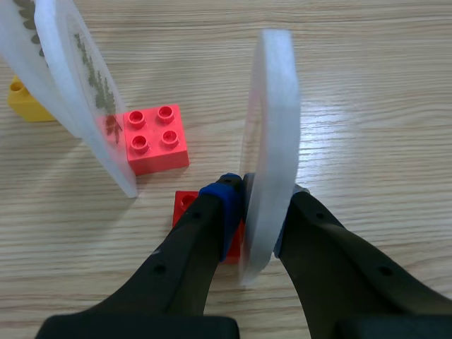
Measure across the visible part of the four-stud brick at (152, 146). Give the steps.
Actual size ≈ 3.6 cm
Edge pixels: (146, 108), (157, 172)
Size in pixels = sqrt((157 - 146)^2 + (172 - 108)^2) = 65 px
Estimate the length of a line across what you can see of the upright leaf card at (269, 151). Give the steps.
Actual size ≈ 9.4 cm
Edge pixels: (262, 270), (278, 29)
Size in pixels = sqrt((278 - 262)^2 + (270 - 29)^2) = 242 px
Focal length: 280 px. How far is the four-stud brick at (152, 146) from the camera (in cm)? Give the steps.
Distance from the camera = focal length * actual size / size in pixels = 280 * 3.6 / 65 = 15.5 cm
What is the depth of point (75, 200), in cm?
15.7
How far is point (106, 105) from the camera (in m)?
0.12
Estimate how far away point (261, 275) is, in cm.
14.5
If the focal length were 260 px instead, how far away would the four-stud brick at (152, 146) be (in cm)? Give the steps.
Distance from the camera = focal length * actual size / size in pixels = 260 * 3.6 / 65 = 14.4 cm
